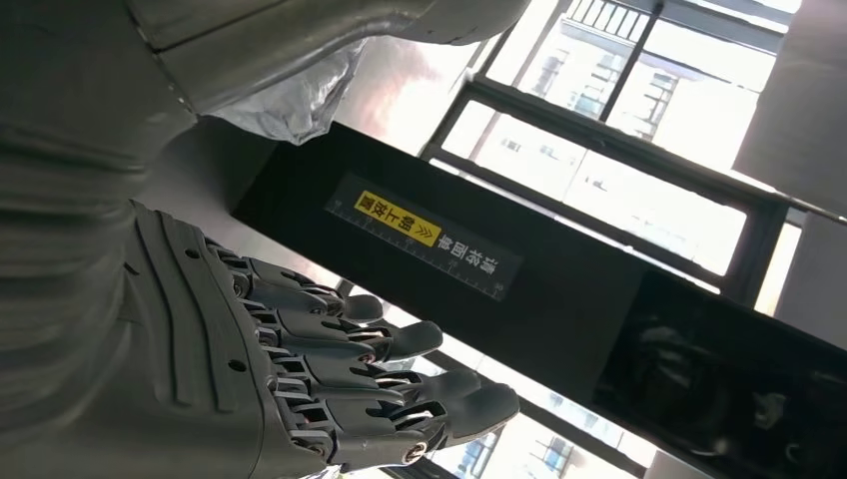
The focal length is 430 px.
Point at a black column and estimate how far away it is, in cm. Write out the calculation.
Pixel: (500, 298)
Edge pixels: (259, 177), (815, 431)
Size in pixels = √((815 - 259)² + (431 - 177)²) = 611 px
True size ≈ 56.7 cm
Distance = focal length × true size / size in pixels = 430 × 56.7 / 611 = 39.9 cm
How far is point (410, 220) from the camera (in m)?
0.43
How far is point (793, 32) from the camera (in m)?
2.51
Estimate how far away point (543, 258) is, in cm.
41.6
